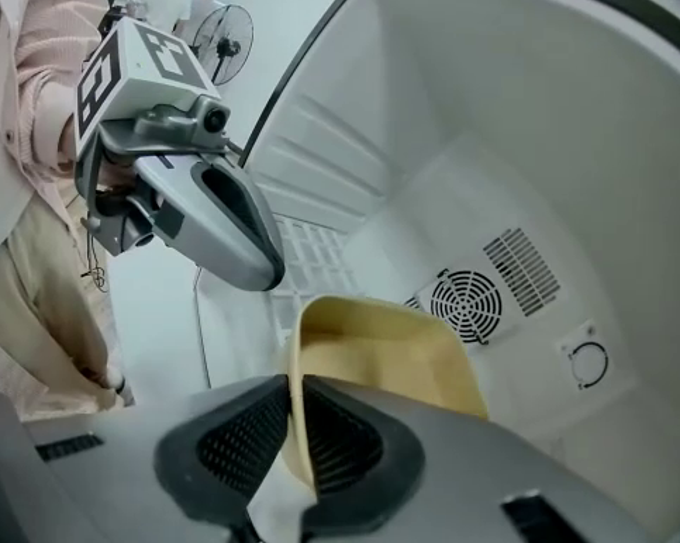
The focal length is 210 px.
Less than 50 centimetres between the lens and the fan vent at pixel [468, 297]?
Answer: yes
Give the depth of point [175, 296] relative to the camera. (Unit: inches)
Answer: approximately 11.7 inches
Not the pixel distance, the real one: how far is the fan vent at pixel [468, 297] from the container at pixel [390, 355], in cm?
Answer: approximately 12.8 centimetres
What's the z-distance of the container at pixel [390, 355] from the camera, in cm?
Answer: approximately 16.5 centimetres
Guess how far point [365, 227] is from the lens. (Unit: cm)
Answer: approximately 33.0 centimetres
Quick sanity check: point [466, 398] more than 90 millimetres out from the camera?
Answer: yes
